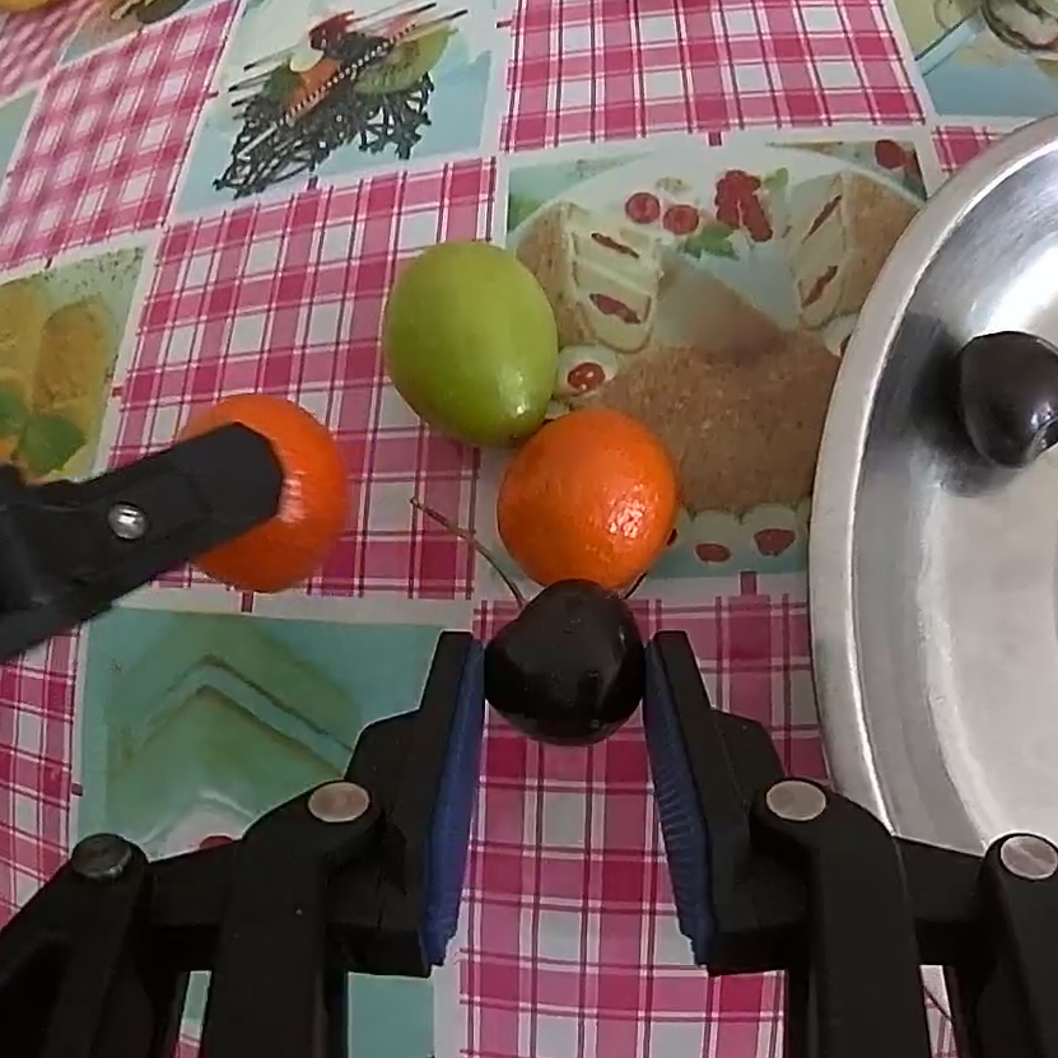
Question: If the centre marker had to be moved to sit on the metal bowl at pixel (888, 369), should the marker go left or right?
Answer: right

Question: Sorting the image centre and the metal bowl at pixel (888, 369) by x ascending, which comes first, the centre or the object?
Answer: the centre

